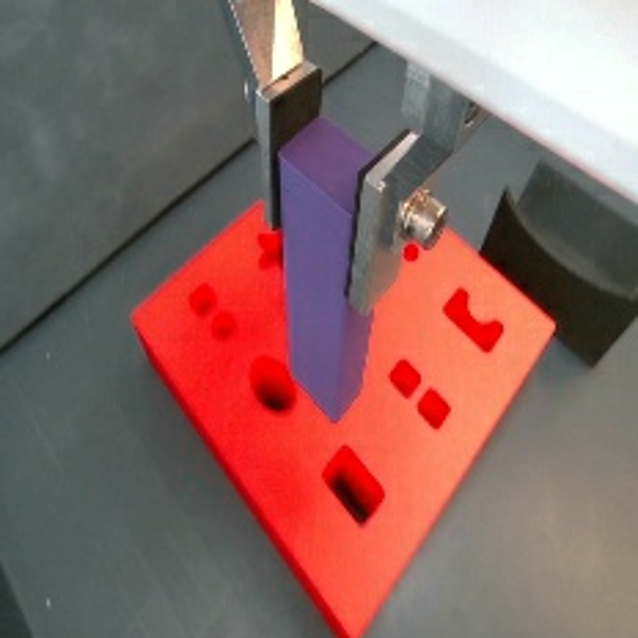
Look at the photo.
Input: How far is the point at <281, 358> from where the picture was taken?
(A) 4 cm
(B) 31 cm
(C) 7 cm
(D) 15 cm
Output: B
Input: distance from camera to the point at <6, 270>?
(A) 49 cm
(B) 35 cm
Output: B
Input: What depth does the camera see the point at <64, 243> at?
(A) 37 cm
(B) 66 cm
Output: A
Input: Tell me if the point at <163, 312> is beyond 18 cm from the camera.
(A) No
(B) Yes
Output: B
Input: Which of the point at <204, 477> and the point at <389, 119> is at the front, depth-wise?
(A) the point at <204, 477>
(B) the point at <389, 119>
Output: A
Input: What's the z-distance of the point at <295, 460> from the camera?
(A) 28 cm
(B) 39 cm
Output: A
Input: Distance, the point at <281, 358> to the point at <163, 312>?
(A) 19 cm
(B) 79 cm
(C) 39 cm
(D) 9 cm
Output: D
